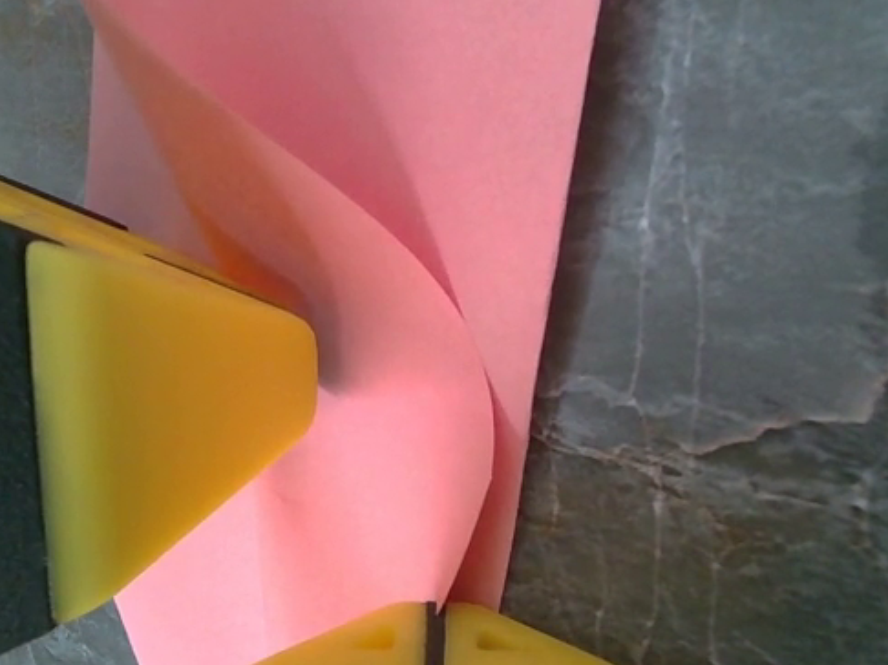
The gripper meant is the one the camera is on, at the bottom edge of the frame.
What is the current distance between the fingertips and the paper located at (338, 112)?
approximately 68mm
